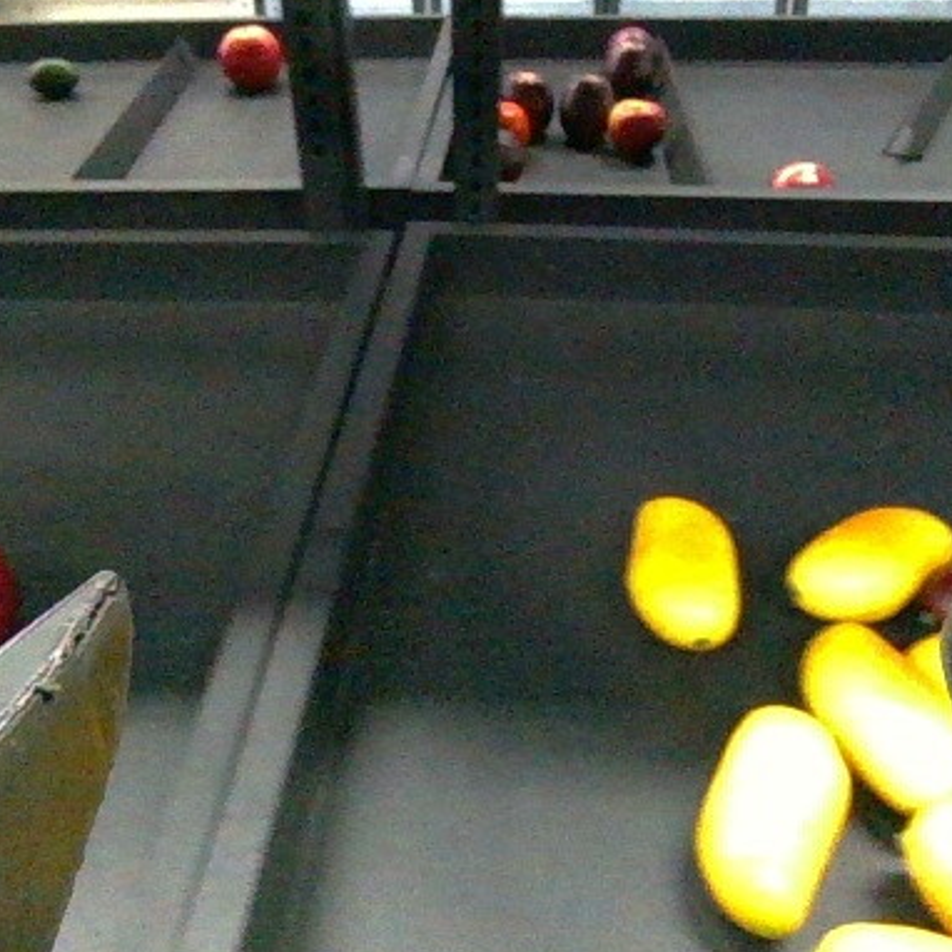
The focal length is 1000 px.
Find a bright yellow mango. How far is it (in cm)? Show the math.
Location: (684, 579)
Edges: (626, 573), (738, 573)
Apparent size = 738 - 626 = 112 px
Physical size: about 6.9 cm
Distance from the camera = focal length * physical size / apparent size = 1000 * 6.9 / 112 = 61.6 cm
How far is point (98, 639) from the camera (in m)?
0.090
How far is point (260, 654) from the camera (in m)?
0.511
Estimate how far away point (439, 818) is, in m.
0.522
